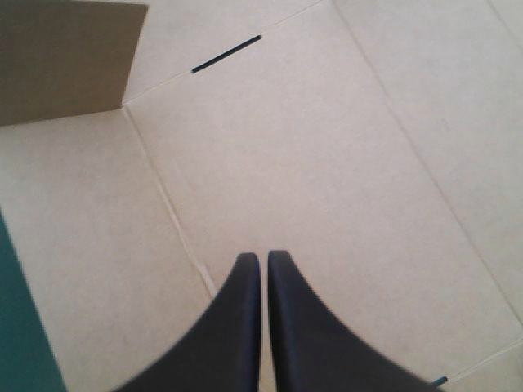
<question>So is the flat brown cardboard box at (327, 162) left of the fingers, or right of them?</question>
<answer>right</answer>
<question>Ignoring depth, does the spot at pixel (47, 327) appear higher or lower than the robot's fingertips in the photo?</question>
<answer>lower</answer>
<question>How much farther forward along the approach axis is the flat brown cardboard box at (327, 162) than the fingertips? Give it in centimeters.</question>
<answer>18.6</answer>
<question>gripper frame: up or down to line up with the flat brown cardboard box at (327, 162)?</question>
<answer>down</answer>
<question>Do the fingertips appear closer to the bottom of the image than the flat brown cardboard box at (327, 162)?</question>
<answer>yes</answer>
